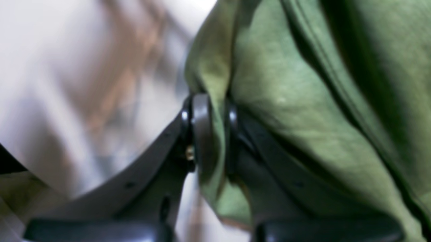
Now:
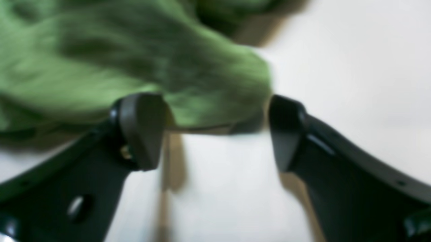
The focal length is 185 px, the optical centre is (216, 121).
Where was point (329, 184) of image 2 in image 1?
on the gripper
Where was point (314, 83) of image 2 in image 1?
out of view
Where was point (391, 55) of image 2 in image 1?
out of view
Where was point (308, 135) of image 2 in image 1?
on the gripper
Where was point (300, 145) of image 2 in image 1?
on the gripper
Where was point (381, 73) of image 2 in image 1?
out of view
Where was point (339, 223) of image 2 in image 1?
on the gripper
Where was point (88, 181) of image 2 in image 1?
on the gripper
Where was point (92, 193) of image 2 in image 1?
on the gripper
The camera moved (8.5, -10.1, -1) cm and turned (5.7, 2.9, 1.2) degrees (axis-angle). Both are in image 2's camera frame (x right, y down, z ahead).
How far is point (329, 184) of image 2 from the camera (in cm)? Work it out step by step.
Match in image 1: it moves with the camera, so can't triangulate
Depth ≈ 6.5 cm
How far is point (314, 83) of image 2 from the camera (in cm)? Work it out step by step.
Match in image 1: out of view, so can't triangulate
Depth ≈ 12.9 cm
